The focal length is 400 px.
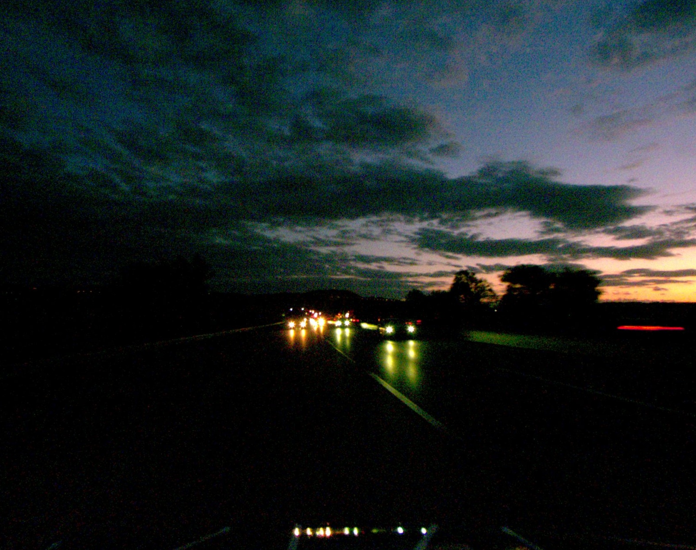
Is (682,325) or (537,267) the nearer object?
(682,325)

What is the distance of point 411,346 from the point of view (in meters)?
22.0

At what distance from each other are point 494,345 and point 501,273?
45730 mm

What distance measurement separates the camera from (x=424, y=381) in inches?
404

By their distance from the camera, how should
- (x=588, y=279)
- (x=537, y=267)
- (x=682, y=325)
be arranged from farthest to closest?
(x=537, y=267) > (x=588, y=279) > (x=682, y=325)

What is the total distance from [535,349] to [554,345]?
3.61ft

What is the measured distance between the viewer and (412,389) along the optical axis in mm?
9039

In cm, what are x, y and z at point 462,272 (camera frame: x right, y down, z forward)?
(2156, 0, 8149)

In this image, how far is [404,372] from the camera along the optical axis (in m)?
11.9

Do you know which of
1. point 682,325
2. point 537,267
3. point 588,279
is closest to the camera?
point 682,325

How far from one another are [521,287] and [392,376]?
182 ft

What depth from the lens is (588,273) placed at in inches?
1993

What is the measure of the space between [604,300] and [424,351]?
1619 inches

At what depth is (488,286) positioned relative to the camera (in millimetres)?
76891

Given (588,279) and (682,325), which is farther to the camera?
(588,279)

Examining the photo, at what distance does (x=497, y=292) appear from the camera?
77.0 m

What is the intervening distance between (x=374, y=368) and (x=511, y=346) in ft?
31.3

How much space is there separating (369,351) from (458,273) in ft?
221

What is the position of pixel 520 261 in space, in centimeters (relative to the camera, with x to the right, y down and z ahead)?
(2470, -154, 6295)

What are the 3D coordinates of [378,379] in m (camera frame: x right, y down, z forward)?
(0.78, 2.77, 10.46)

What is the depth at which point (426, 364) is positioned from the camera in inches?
541

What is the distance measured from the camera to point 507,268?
63.5 meters

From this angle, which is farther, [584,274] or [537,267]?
[537,267]
